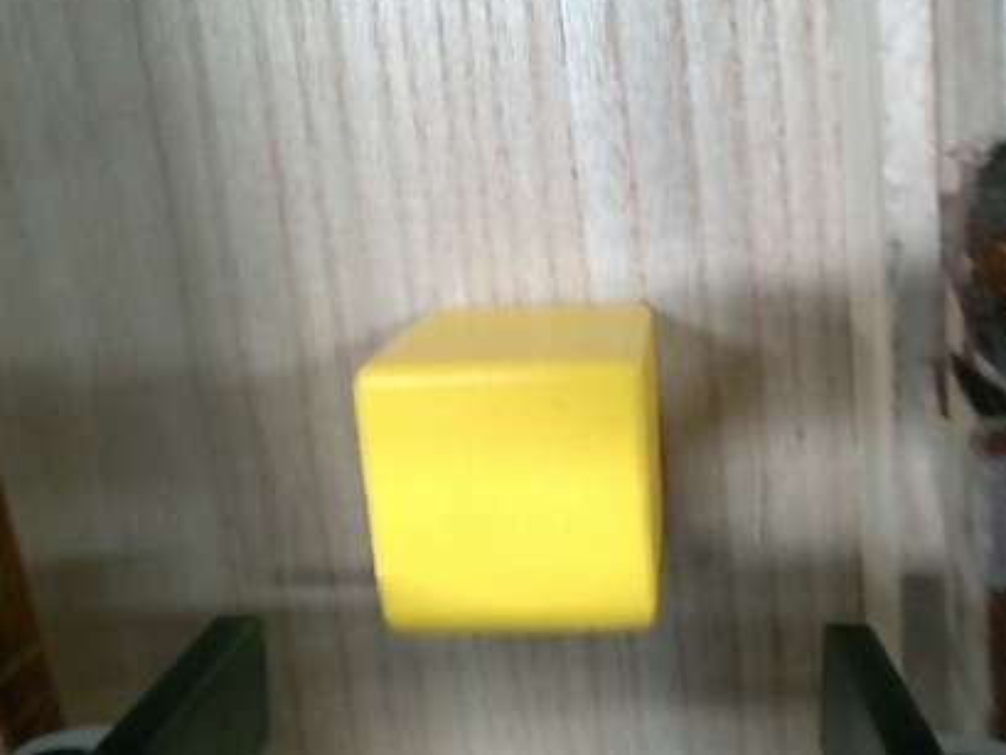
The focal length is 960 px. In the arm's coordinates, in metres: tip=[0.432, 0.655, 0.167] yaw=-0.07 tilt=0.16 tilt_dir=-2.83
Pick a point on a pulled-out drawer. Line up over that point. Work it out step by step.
Pulled-out drawer: pixel (564, 77)
Going straight down, the gripper lands at: (553, 647)
Error right in the picture ≈ -0.007 m
Error up in the picture ≈ 0.099 m
Picture right, in the arm's axes = (cos(yaw), sin(yaw)) = (cos(-0.07), sin(-0.07)) = (0.998, -0.070)
Picture up, in the arm's axes = (-sin(yaw), cos(yaw)) = (0.070, 0.998)
Move = error right × picture right + error up × picture up = -0.007 × (0.998, -0.070) + 0.099 × (0.070, 0.998) = (0.000, 0.099) m
New position = tip + move = (0.432, 0.655) + (0.000, 0.099) = (0.432, 0.754) m
Length of the move = √(0.000² + 0.099²) = 0.099 m
Lined up already (within 0.02 m)? 0.099 ≥ 0.02, so no
